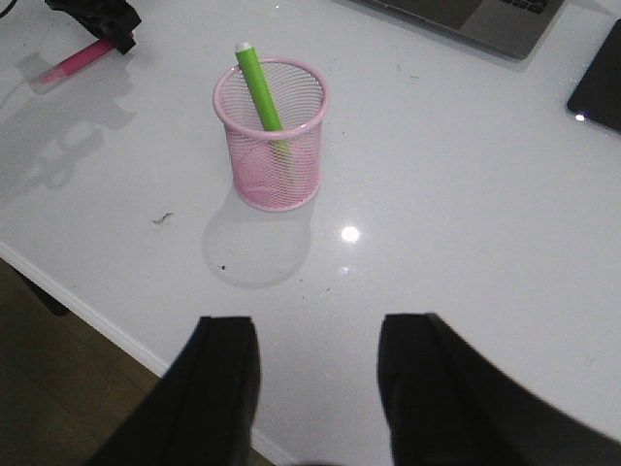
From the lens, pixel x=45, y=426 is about 105.2cm away.
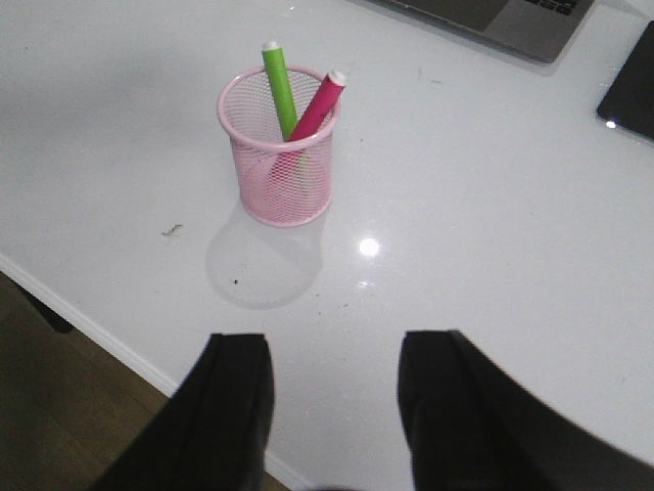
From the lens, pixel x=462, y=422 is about 8.5cm away.
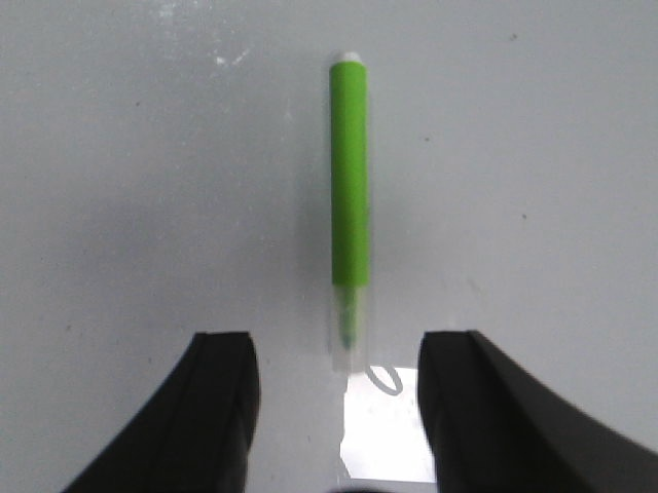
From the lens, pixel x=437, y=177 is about 23.2cm away.
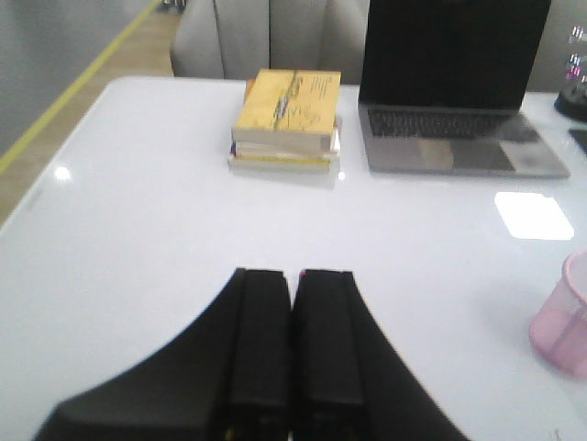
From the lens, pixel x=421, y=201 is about 63.2cm away.
